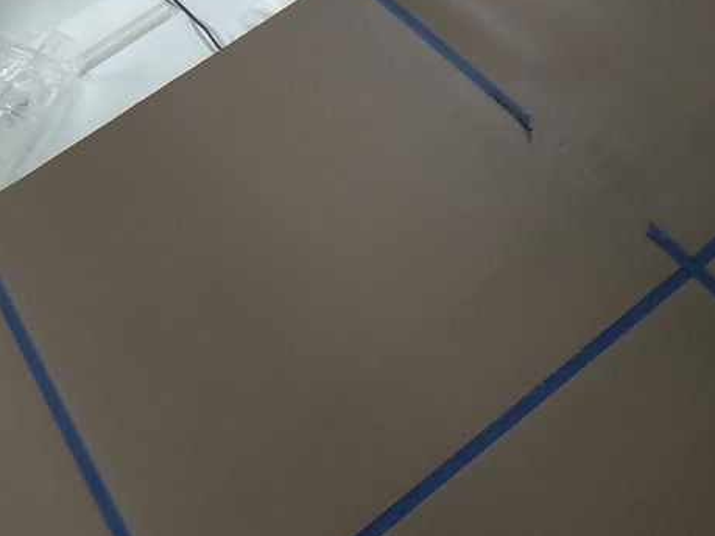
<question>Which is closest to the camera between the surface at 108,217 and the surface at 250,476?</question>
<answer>surface at 250,476</answer>
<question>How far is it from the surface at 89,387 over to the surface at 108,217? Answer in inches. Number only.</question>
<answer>5.5</answer>
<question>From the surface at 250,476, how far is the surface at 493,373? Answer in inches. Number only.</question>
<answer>6.8</answer>
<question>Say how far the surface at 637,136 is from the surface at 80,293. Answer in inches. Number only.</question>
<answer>17.3</answer>
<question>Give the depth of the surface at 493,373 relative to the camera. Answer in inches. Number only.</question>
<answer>19.1</answer>
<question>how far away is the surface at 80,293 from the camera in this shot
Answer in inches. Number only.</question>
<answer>21.7</answer>
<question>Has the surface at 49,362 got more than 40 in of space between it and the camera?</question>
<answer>no</answer>
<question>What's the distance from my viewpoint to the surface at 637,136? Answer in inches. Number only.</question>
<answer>21.6</answer>
